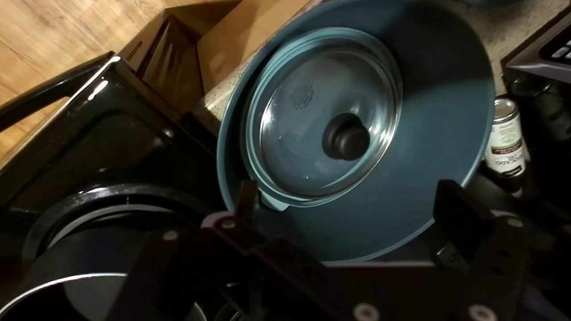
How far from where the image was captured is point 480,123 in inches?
14.15

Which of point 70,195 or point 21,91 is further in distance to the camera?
point 21,91

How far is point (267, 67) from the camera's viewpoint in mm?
327

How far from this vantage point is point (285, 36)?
26.6 centimetres

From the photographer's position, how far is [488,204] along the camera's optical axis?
1.567 feet

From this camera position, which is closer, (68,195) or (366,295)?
(366,295)

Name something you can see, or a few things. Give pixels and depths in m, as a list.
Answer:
- lid (308, 120): 0.375 m
- blue bowl (441, 134): 0.403 m

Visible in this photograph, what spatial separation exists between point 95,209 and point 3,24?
1.010 m

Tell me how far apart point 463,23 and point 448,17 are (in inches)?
0.55

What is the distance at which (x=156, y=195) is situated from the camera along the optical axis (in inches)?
14.43

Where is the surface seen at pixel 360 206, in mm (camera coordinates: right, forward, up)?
(97, 436, -60)

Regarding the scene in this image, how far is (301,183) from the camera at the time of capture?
413 millimetres

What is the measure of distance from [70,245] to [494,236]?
0.354m

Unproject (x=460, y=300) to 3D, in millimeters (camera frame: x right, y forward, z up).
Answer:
(39, 74, -31)

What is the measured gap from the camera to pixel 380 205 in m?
0.430

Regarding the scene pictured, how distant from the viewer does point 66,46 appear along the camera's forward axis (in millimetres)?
1051

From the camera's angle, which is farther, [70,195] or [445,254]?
[445,254]

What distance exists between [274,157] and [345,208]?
0.128 metres
